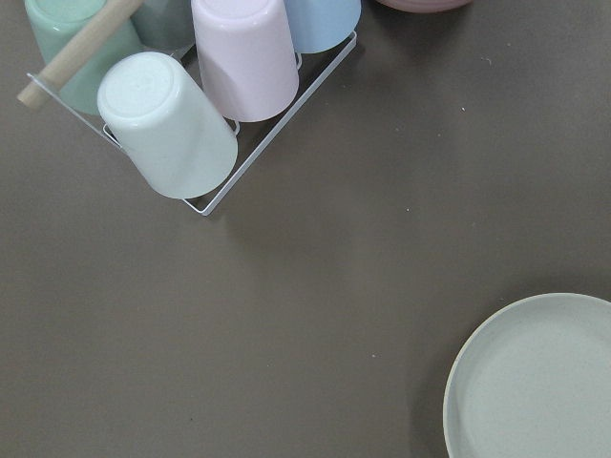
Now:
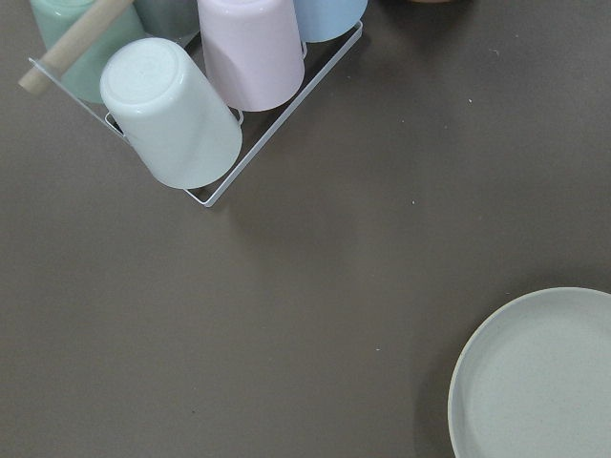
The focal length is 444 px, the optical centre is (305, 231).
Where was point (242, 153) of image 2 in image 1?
[239, 162]
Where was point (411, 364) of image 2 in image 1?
[407, 370]
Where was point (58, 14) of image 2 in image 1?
[57, 30]
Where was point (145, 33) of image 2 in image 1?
[142, 46]
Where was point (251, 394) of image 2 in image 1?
[249, 401]
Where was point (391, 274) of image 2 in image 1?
[387, 280]
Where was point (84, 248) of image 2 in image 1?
[83, 257]
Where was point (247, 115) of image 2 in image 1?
[243, 126]
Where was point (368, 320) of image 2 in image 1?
[364, 326]
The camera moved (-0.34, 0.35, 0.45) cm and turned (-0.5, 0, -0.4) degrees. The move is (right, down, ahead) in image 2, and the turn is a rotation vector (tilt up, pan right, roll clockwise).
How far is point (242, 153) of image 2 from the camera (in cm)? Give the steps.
In image 1: (239, 162)
Lens distortion: small
Corrected for the turn = (239, 162) rotated by (0.5, 0, 0.4) degrees = (239, 158)
Shift in y = 158 − 153 = 5 px, too small to triangulate
Depth by eye ≈ 40.9 cm
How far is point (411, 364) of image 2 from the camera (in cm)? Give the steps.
In image 1: (407, 370)
Lens distortion: small
Corrected for the turn = (407, 370) rotated by (0.5, 0, 0.4) degrees = (406, 366)
Shift in x = 406 − 411 = -5 px, too small to triangulate
Depth by eye ≈ 37.5 cm
